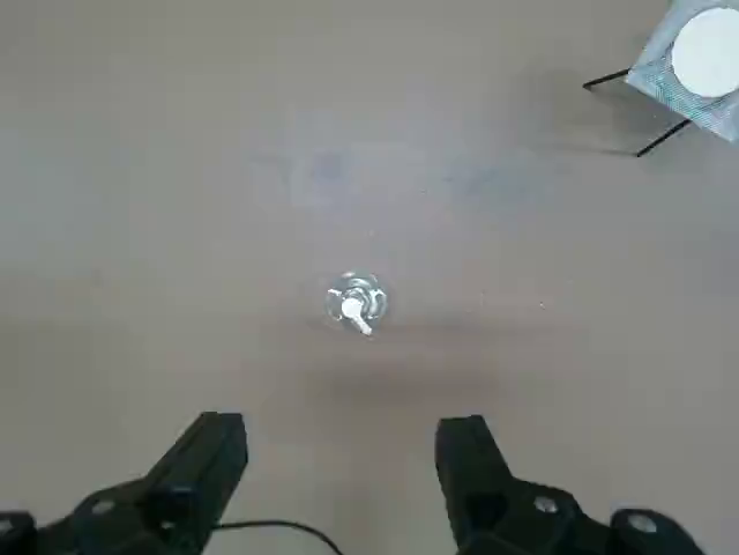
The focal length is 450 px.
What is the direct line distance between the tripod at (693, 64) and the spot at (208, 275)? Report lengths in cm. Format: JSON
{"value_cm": 60.9}
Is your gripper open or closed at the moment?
My gripper is open, with a wide gap between its fingers.
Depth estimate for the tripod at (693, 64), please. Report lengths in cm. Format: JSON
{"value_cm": 44.4}
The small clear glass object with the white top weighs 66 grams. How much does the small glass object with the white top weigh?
It weighs 66 grams.
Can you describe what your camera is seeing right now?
I'm looking down at a plain, greyish-beige surface with a small clear glass object with a white top near the middle. In the upper right corner is a mesh square with a white round centre, held up on thin dark legs. My two black gripper fingers reach in from the bottom, with a thin black cable between them.
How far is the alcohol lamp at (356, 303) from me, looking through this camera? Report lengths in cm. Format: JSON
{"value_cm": 51.4}
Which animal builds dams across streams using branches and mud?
Beavers build dams across streams using branches and mud.
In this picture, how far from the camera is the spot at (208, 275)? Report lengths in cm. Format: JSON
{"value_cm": 61.2}
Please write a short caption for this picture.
A robot gripper faces a small glass object on a bare surface, with a mesh-topped stand in the corner.
